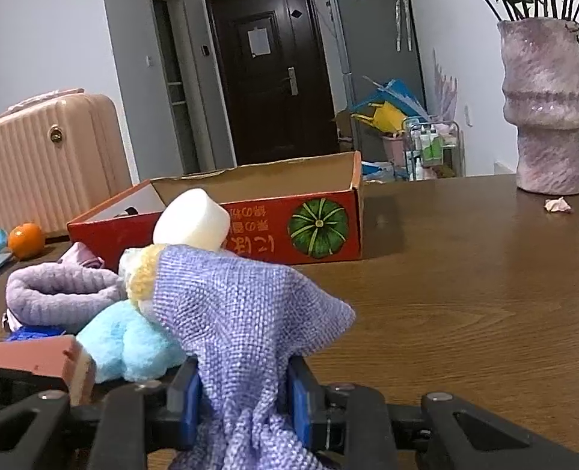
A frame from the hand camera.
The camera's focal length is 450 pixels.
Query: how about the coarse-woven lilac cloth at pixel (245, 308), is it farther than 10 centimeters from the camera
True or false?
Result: True.
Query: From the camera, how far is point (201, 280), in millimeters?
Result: 135 millimeters.
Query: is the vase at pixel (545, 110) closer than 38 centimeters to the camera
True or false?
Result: False.
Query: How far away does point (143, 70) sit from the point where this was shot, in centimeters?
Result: 304.9 centimeters.
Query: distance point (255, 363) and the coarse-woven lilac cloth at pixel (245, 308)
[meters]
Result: 0.017 meters.
